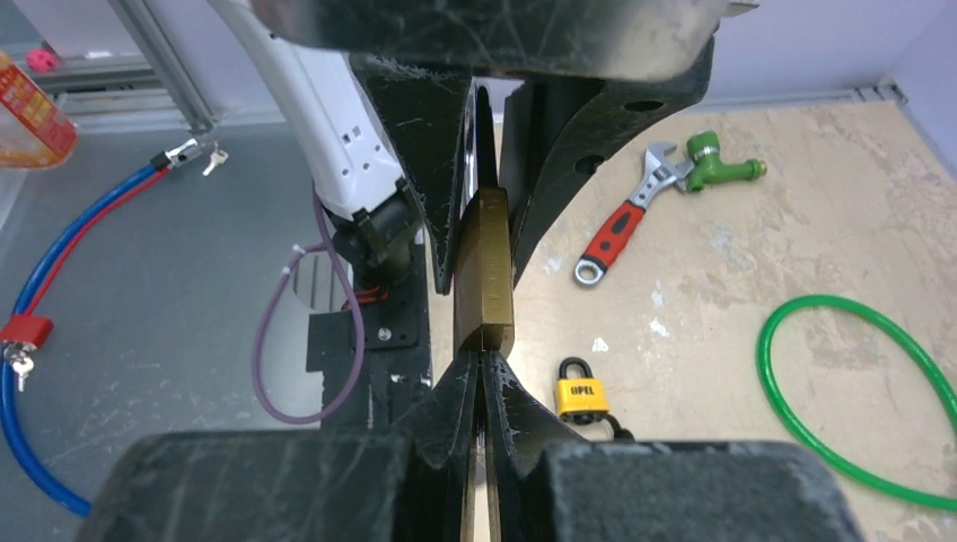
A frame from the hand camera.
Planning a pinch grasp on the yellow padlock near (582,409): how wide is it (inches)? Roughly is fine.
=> Close to 2in.
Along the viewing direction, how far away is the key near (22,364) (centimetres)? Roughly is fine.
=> It's about 49cm away.
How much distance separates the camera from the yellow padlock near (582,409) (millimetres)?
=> Around 461mm.
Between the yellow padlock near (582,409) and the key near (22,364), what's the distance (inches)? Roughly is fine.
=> Looks like 22in.
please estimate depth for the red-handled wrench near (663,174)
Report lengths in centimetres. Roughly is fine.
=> Estimated at 63cm.
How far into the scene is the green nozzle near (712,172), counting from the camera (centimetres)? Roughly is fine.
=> Approximately 62cm.
